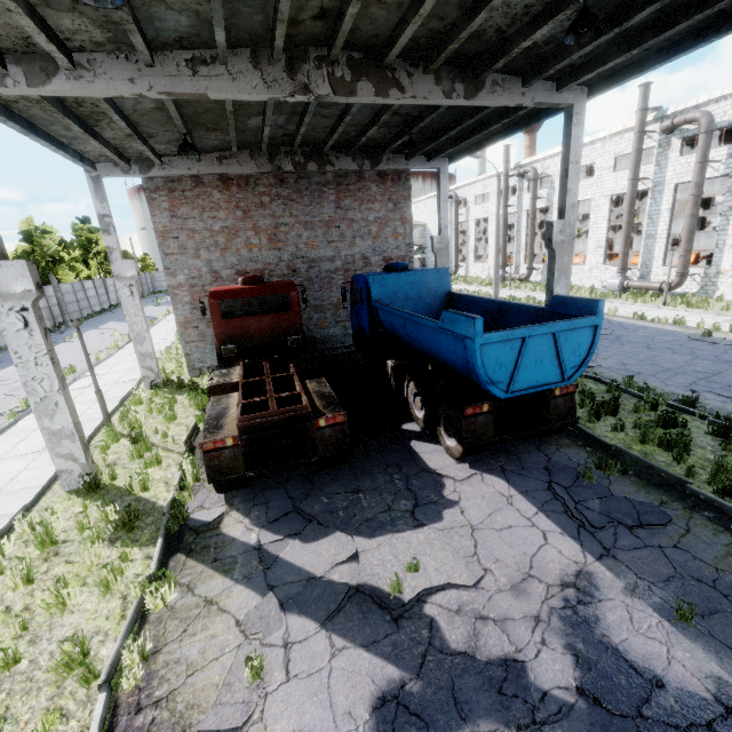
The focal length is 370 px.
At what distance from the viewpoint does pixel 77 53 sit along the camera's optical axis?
6.27m

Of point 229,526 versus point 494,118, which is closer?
point 229,526

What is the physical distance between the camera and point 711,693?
3.70m

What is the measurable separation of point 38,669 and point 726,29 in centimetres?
1448

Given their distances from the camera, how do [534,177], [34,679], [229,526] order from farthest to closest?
1. [534,177]
2. [229,526]
3. [34,679]

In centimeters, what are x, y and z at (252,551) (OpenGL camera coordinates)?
(-186, -304, -598)

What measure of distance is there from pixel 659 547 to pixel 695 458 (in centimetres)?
316

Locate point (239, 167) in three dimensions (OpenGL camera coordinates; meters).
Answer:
(-4.64, 7.29, -13.44)

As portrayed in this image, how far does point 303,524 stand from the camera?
21.1ft

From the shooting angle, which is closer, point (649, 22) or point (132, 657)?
point (132, 657)

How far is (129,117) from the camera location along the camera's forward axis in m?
9.20

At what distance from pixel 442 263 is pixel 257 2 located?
12.2 m

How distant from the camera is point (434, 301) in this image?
12.1 metres

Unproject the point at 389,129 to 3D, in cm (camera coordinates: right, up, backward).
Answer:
(79, 794, -1230)

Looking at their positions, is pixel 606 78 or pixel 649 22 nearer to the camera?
pixel 649 22

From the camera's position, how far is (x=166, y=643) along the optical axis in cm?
465

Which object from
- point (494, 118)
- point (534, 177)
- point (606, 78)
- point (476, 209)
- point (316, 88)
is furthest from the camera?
point (476, 209)

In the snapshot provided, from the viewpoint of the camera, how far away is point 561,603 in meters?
4.73

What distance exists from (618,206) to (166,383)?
52958mm

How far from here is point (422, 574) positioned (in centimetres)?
523

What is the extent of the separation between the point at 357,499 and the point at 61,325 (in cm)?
3827

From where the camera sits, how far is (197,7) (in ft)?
18.7

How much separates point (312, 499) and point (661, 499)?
6189 mm
